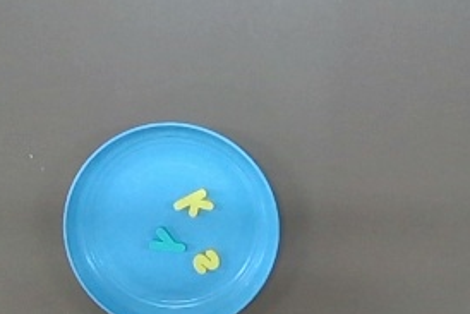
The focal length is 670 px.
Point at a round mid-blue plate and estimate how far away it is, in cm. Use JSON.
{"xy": [168, 208], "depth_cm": 62.1}
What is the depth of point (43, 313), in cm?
64.6
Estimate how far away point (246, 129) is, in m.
0.618
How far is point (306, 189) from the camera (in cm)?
62.3
